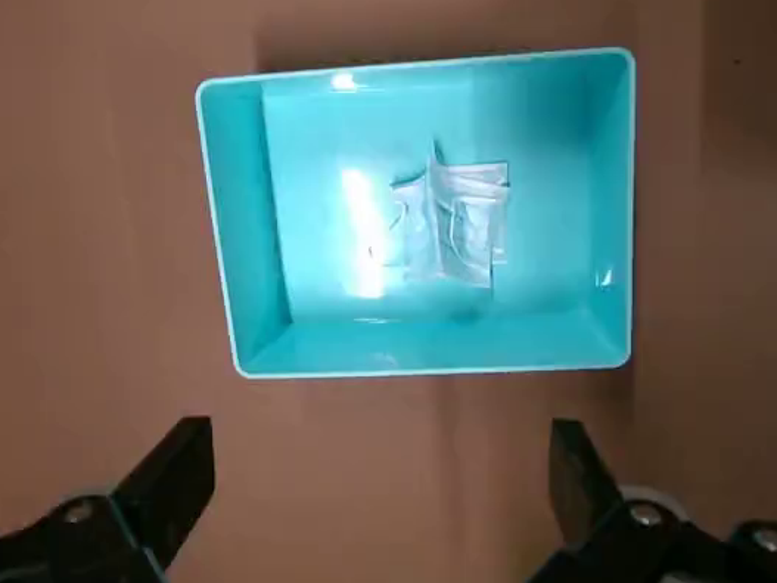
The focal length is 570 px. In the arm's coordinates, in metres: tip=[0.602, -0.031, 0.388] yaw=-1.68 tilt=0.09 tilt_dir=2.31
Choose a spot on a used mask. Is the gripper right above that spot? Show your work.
Used mask: pixel (453, 226)
Spot straight below the gripper: (437, 217)
Error right in the image ≈ 0.015 m
Error up in the image ≈ -0.008 m
Image right, in the arm's axes = (cos(yaw), sin(yaw)) = (cos(-1.68), sin(-1.68)) = (-0.109, -0.994)
Image up, in the arm's axes = (-sin(yaw), cos(yaw)) = (0.994, -0.109)
Move = error right × image right + error up × image up = 0.015 × (-0.109, -0.994) + (-0.008) × (0.994, -0.109) = (-0.010, -0.014) m
Target = tip + move = (0.602, -0.031) + (-0.010, -0.014) = (0.592, -0.045) m
Distance to move = √((-0.010)² + (-0.014)²) = 0.017 m
Lined up (within 0.02 m)? 0.017 < 0.02, so yes
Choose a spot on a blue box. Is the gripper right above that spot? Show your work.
Blue box: pixel (242, 226)
Spot straight below the gripper: (437, 217)
Error right in the image ≈ -0.163 m
Error up in the image ≈ 0.000 m
Image right, in the arm's axes = (cos(yaw), sin(yaw)) = (cos(-1.68), sin(-1.68)) = (-0.109, -0.994)
Image up, in the arm's axes = (-sin(yaw), cos(yaw)) = (0.994, -0.109)
Move = error right × image right + error up × image up = -0.163 × (-0.109, -0.994) + 0.000 × (0.994, -0.109) = (0.018, 0.162) m
Target = tip + move = (0.602, -0.031) + (0.018, 0.162) = (0.620, 0.131) m
Distance to move = √(0.018² + 0.162²) = 0.163 m
Lined up (within 0.02 m)? 0.163 ≥ 0.02, so no
